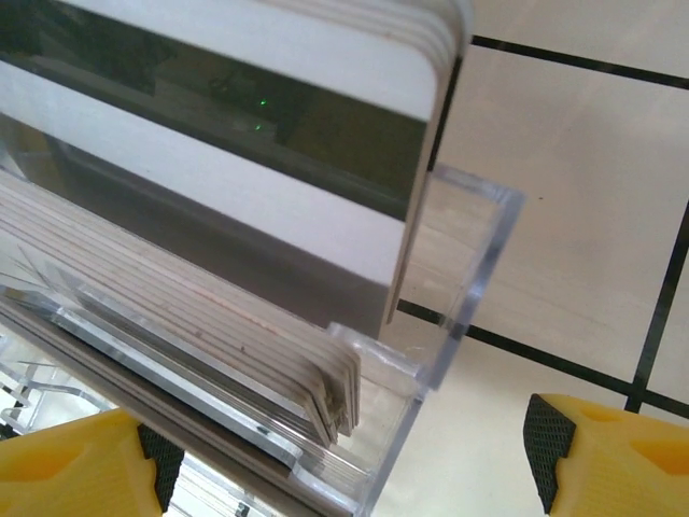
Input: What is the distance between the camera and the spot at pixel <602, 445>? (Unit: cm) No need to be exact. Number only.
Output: 7
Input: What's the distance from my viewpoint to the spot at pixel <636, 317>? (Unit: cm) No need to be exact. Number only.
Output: 13
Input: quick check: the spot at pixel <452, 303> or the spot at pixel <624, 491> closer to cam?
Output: spot at pixel <624, 491>
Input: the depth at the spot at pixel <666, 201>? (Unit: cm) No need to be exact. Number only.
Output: 13
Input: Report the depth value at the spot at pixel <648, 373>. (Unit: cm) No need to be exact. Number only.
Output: 13
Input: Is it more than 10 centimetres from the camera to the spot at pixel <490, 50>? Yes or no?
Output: Yes.
